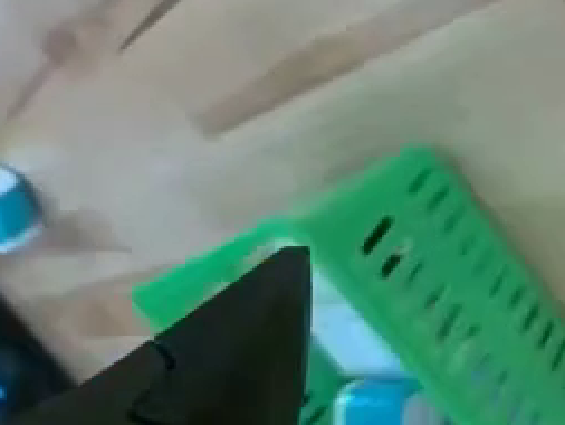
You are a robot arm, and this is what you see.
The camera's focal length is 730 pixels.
Say whether the spot at pixel x=231, y=350 is located less than 6 in from the camera that shot this. Answer: yes
Could you check which is nearer to the camera, the spot at pixel x=300, y=83 or the spot at pixel x=454, y=95? Tell me briefly. Answer: The spot at pixel x=454, y=95, I think.
What is the depth value of the spot at pixel x=519, y=45? (Unit: inches) Tell me briefly. Answer: Around 6.2 in.
Is the spot at pixel x=202, y=267 at less than 20 in from the camera? Answer: yes
If you measured from the camera, would the spot at pixel x=474, y=124 or the spot at pixel x=179, y=282 be closer? Answer in a sentence. Answer: The spot at pixel x=474, y=124 sits closer.
Checking: how far is the spot at pixel x=474, y=124 from the spot at pixel x=202, y=267? (Unit: inches) Tell me briefly. Answer: Looks like 3.1 in.
